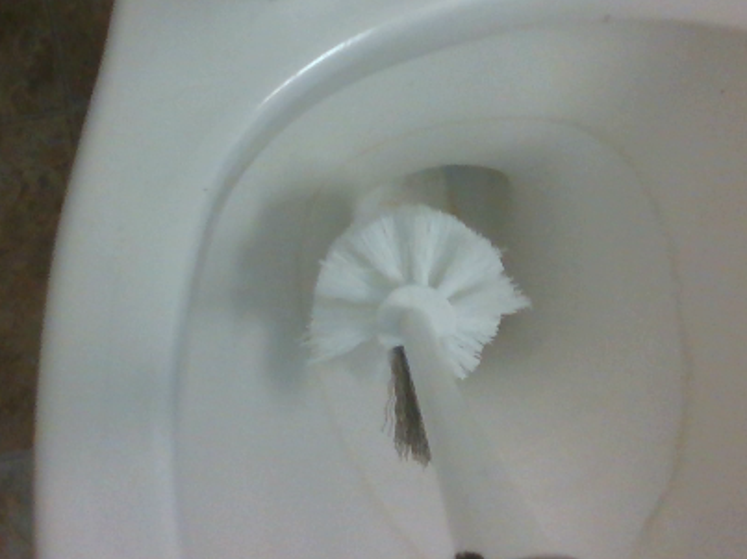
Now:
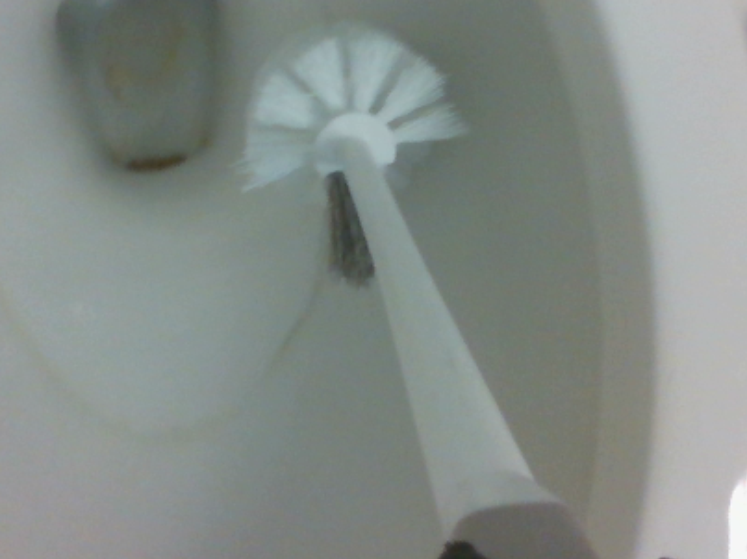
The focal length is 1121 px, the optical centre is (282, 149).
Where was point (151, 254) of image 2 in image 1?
[481, 427]
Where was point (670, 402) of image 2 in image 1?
out of view
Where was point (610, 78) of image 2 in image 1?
out of view
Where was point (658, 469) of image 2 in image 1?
out of view
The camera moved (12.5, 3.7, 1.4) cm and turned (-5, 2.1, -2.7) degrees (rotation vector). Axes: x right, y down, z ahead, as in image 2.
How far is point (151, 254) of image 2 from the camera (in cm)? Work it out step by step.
In image 1: (481, 427)
Lens distortion: small
With the camera's turn undone = (481, 427) rotated by (5, -2.1, 2.7) degrees = (425, 332)
Disparity in x = 425 − 151 = 274 px
Pixels from centre = 425 − 282 = 143 px
Depth = (focal length × move right − pixels from centre × move ahead) / disparity = (1121 × 12.5 − 143 × 1.4) / 274 = (14012.5 − 200.2) / 274 = 13812.3 / 274 = 50.4 cm
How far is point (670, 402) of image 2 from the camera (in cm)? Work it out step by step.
In image 1: out of view, so can't triangulate
Estimated depth ≈ 31.4 cm
